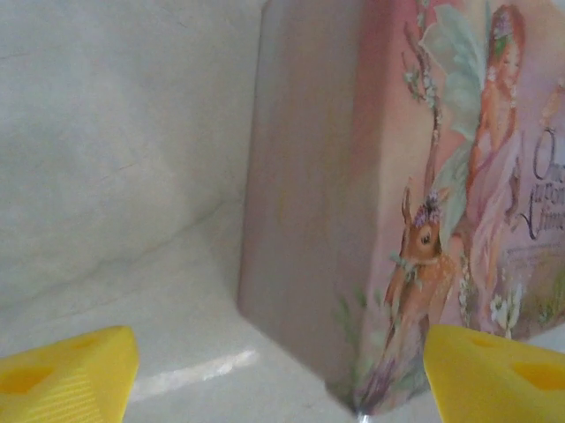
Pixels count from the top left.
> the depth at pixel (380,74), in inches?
Somewhere near 4.1 inches.
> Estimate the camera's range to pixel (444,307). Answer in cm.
14.0 centimetres from the camera.
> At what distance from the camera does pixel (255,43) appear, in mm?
About 170 millimetres from the camera.
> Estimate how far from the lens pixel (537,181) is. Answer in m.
The depth is 0.177 metres.
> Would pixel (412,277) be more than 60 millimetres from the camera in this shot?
Yes.
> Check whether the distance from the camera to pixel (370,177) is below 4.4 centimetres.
No.
